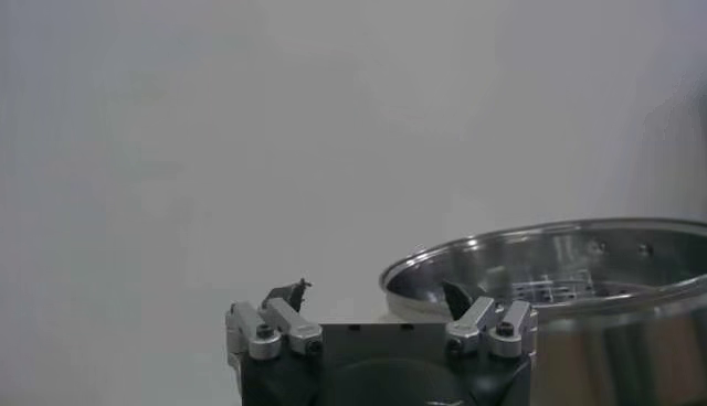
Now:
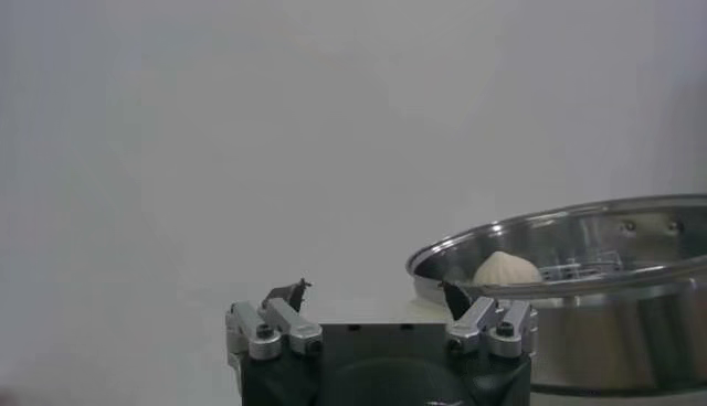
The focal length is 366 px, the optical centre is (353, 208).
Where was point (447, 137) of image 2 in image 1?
[429, 147]
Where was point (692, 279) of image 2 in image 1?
[654, 309]
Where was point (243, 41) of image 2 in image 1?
[226, 40]
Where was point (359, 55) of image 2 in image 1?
[344, 61]
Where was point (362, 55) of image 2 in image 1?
[347, 61]
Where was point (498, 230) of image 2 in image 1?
[473, 244]
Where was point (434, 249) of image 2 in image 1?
[409, 263]
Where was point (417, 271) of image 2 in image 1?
[389, 285]
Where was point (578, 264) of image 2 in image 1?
[550, 281]
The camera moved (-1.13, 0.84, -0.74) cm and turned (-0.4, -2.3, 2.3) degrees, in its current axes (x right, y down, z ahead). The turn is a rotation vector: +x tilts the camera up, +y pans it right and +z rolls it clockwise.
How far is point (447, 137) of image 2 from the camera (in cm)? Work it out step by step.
Match in image 1: (429, 147)
Lens distortion: small
Corrected for the turn = (429, 147) rotated by (0.4, 2.3, -2.3) degrees = (442, 140)
Parallax in x = 442 - 447 = -5 px, too small to triangulate
Depth ≈ 68.0 cm
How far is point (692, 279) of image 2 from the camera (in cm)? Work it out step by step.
Match in image 1: (654, 309)
Lens distortion: small
Corrected for the turn = (654, 309) rotated by (0.4, 2.3, -2.3) degrees = (683, 297)
Parallax in y = 297 - 279 = 18 px
Pixels from centre = 297 - 208 = 89 px
Depth = (focal length × move down - pixels from centre × move ahead) / parallax = (366 × 0.84 - 89 × (-0.74)) / 18 = (307.44 - (-65.86)) / 18 = 373.3 / 18 = 20.7 cm
